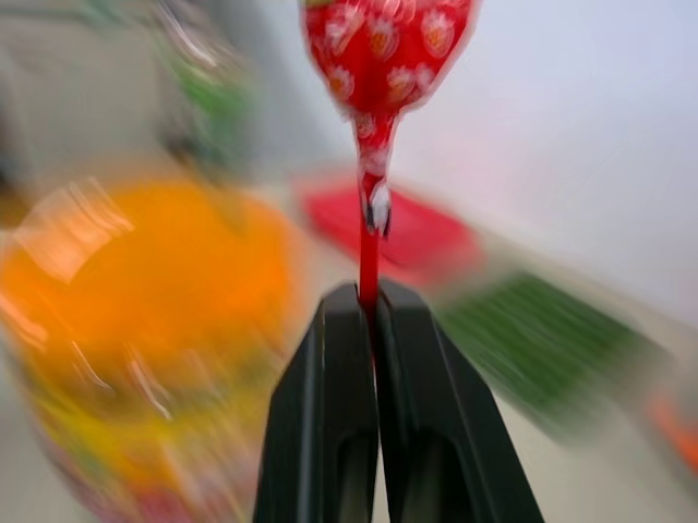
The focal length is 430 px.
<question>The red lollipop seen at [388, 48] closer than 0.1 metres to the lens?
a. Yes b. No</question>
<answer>a</answer>
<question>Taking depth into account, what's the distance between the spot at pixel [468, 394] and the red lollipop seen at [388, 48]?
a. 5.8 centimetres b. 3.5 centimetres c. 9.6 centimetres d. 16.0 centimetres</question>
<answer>a</answer>
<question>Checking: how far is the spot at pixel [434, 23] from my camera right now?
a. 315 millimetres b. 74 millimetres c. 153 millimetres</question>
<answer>b</answer>
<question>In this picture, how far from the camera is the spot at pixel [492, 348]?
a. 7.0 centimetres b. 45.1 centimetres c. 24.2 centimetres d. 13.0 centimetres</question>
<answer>b</answer>
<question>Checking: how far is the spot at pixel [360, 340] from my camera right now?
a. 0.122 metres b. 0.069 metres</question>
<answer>b</answer>
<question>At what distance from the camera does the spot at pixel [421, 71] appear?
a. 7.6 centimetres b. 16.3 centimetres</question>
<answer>a</answer>
